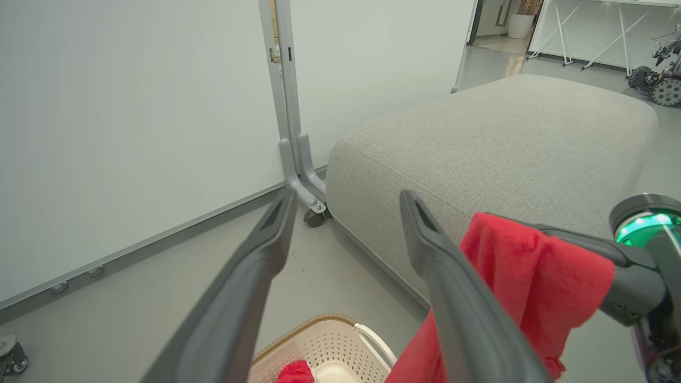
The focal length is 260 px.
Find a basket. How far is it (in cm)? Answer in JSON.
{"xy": [324, 340], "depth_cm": 48.6}
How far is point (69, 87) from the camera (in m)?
0.472
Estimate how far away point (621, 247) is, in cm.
13.2
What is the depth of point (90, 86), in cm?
49.3
